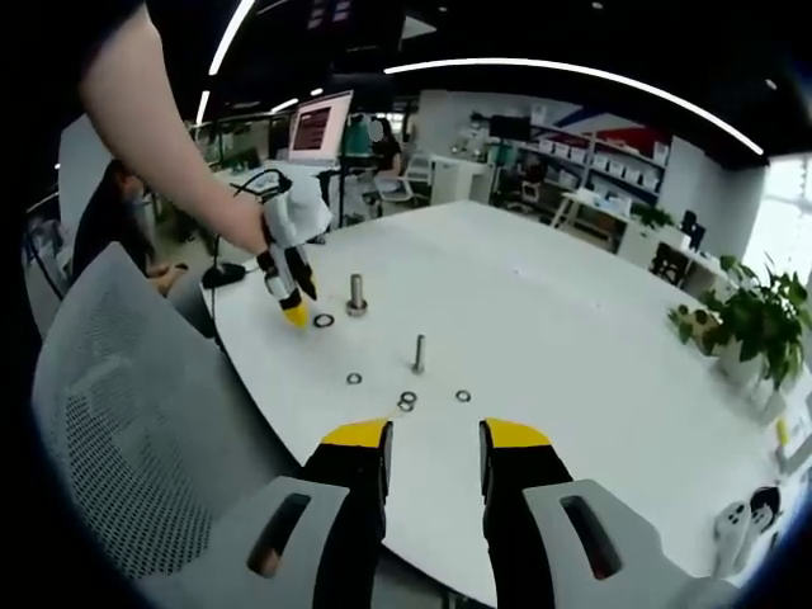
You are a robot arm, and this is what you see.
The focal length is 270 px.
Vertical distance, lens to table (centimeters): 27.2
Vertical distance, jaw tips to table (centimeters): 15.6
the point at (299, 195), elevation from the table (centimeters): 21.0
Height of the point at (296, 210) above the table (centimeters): 19.2
